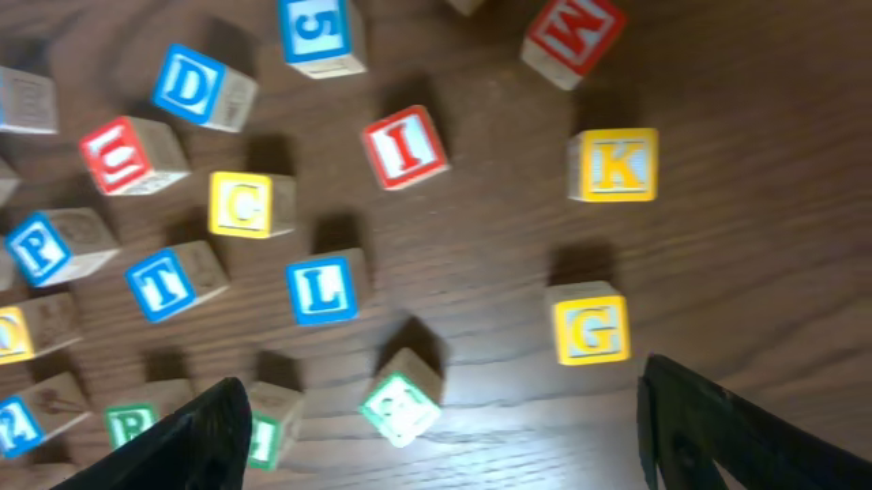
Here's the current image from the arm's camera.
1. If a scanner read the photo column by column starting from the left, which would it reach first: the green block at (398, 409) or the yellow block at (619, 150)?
The green block
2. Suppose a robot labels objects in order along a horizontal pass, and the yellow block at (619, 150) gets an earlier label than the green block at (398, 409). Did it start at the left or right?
Right
